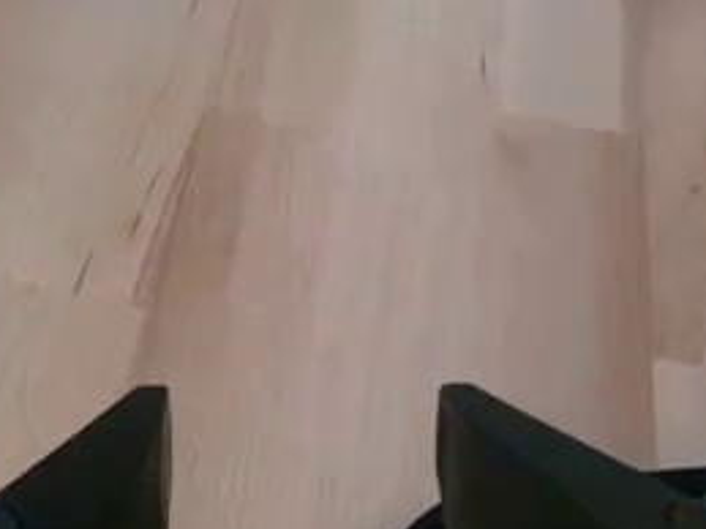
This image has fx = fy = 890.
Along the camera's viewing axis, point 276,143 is 0.28 meters out.
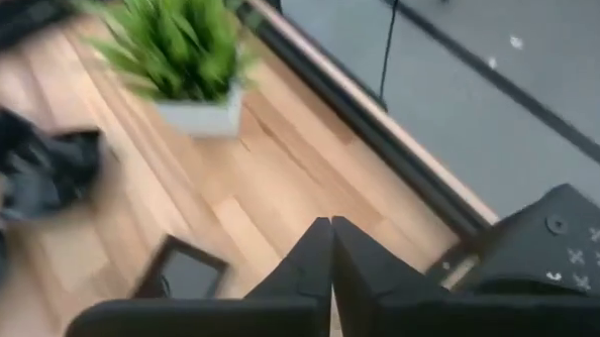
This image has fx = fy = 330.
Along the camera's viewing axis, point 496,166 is 1.21 meters out.
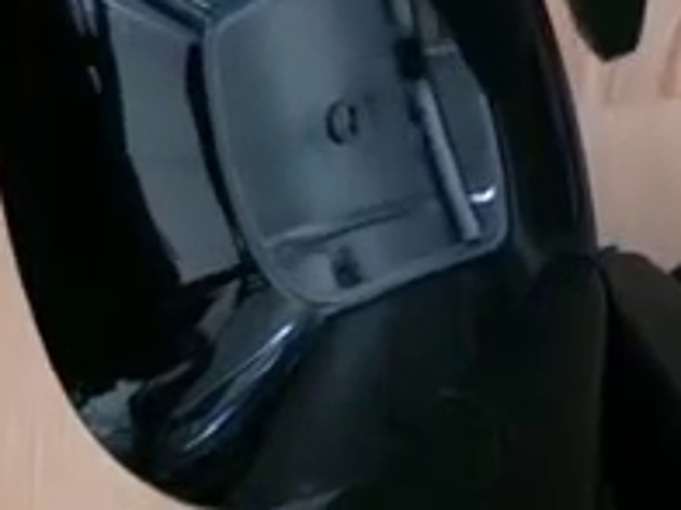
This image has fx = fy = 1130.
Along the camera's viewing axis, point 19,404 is 0.25 meters out.
